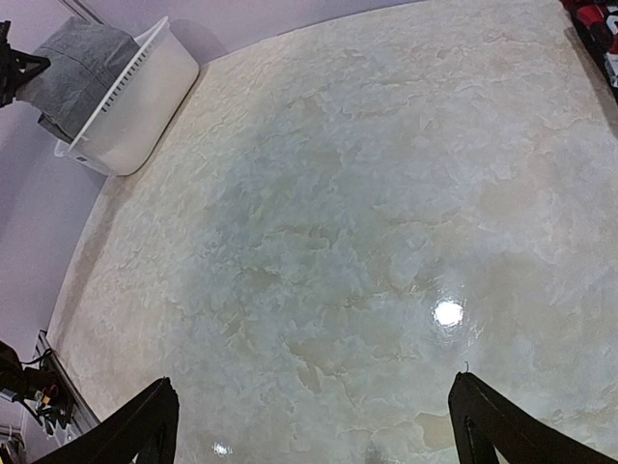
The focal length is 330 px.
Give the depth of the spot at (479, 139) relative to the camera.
I'd say 258 millimetres.
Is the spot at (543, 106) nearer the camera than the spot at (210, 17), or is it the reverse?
Closer: the spot at (543, 106)
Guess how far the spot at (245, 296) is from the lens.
Approximately 314 millimetres.
